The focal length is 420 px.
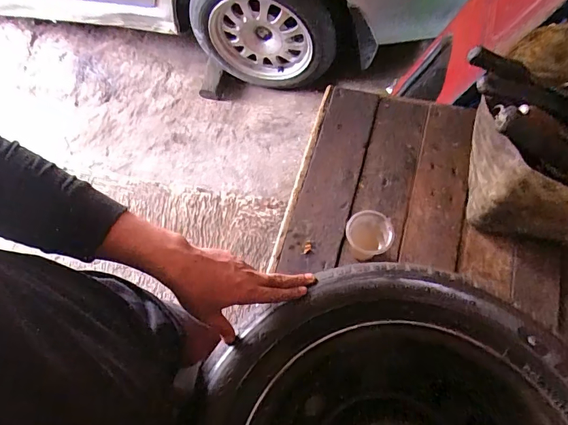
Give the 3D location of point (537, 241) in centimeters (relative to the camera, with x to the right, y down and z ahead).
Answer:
(41.7, 4.8, 70.1)

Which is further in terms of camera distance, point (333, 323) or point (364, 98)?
point (364, 98)

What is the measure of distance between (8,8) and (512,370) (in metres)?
2.251

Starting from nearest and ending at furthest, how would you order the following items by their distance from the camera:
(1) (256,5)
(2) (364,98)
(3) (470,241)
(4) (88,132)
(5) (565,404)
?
(5) (565,404) → (3) (470,241) → (2) (364,98) → (1) (256,5) → (4) (88,132)

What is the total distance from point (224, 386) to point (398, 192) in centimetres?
45.6

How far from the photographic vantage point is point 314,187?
77.8cm

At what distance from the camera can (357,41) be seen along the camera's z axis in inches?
60.97

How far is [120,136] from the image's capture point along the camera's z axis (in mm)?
1770

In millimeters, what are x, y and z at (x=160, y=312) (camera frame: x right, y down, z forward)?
(-155, 125, 514)

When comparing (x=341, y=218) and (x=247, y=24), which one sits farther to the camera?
(x=247, y=24)

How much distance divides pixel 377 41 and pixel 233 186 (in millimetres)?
768

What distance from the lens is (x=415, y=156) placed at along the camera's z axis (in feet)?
2.646

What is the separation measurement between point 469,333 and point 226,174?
1261mm

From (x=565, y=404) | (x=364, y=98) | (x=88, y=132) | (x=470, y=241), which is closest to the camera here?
(x=565, y=404)

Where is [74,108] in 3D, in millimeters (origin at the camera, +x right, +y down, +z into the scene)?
(-915, -453, 1787)

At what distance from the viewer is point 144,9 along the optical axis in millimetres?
1543

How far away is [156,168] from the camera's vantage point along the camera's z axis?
1.590m

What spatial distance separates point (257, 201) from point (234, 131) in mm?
402

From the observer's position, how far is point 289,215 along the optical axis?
764 mm

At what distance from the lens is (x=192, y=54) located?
6.067ft

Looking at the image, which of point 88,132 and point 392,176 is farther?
point 88,132

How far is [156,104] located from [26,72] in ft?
2.013

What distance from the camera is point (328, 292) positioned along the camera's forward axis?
533mm
